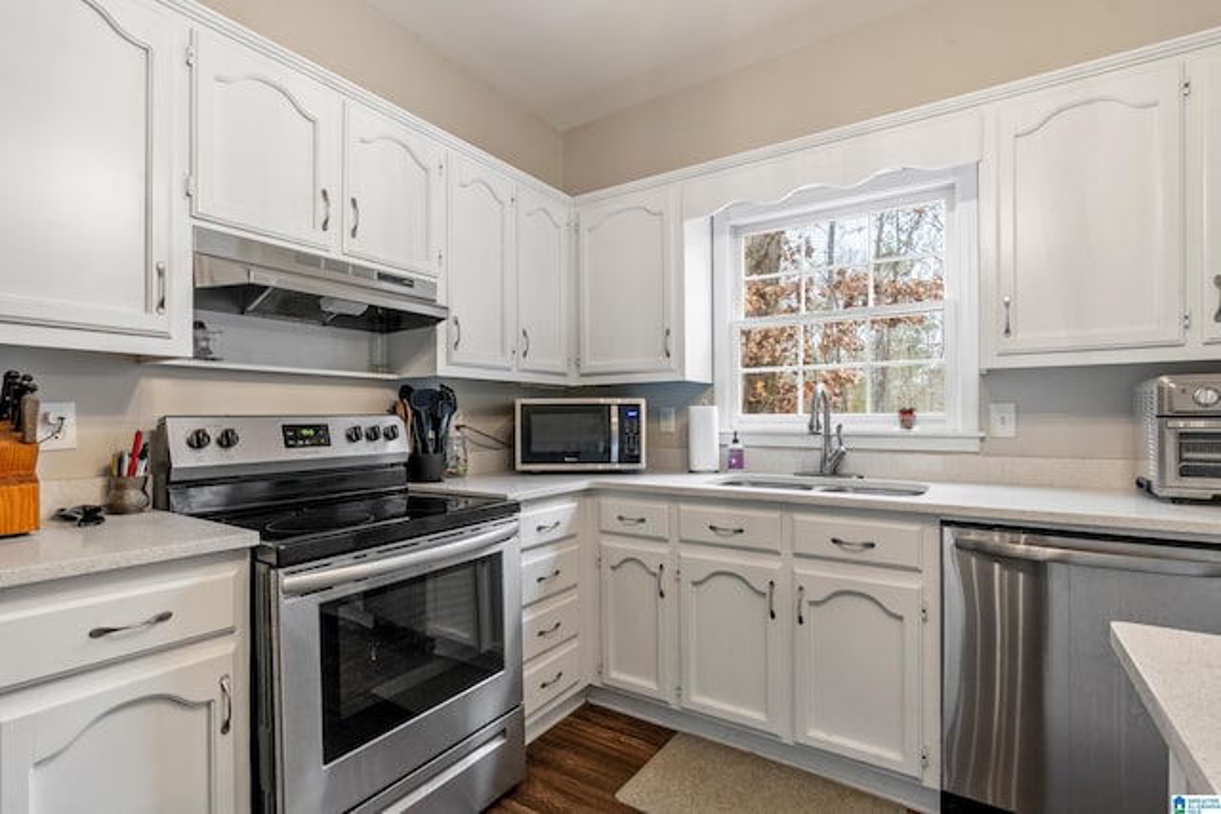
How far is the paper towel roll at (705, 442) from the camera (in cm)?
266.2
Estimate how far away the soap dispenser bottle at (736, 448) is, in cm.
266.0
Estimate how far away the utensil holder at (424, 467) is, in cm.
231.8
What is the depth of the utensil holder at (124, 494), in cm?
156.4
